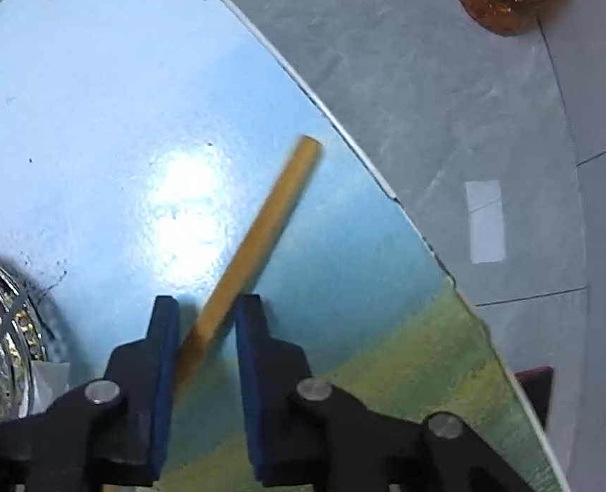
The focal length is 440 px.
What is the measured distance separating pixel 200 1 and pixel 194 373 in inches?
5.22

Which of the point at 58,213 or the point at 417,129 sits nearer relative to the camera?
the point at 58,213

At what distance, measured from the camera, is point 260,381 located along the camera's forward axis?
9.0 cm

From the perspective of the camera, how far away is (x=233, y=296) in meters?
0.130

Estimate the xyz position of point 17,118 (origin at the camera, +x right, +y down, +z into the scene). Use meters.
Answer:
(-0.108, -0.047, 0.135)

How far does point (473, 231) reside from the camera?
1.944ft

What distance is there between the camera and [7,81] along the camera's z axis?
136 mm

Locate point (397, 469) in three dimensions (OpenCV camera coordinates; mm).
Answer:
(20, 43, 74)

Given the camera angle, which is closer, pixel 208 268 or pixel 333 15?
pixel 208 268

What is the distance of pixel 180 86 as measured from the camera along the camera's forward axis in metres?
0.138

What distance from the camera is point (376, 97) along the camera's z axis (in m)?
0.600

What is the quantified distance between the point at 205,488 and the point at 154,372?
6.8 centimetres

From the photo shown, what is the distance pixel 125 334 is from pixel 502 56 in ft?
2.326

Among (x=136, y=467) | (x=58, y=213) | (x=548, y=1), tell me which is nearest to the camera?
(x=136, y=467)

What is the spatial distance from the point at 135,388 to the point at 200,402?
0.052 metres

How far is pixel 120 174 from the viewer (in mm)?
135

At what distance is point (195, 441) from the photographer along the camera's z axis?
130mm

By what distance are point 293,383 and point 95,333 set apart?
0.254 ft

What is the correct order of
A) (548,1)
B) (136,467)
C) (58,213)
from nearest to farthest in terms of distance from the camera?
(136,467)
(58,213)
(548,1)

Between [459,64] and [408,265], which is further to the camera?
[459,64]

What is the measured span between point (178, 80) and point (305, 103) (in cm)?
4.5

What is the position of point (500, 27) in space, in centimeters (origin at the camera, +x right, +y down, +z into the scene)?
(34.9, -34.0, 60.6)

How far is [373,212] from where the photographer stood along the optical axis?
13.8 cm
